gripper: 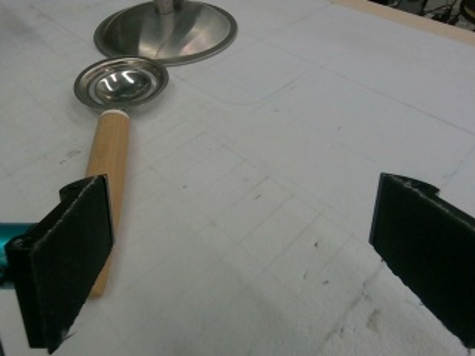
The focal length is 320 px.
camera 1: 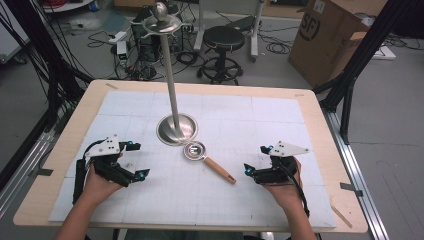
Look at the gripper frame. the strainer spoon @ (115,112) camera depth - 8.2 inches
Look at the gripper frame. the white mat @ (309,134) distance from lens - 9.0 inches
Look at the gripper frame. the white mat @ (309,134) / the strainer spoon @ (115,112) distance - 5.3 inches
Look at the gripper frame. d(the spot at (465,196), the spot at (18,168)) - 10.8 inches
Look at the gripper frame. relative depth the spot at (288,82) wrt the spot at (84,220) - 7.7 inches
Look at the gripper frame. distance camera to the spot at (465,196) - 7.8 inches
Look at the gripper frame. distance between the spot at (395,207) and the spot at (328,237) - 3.4 inches
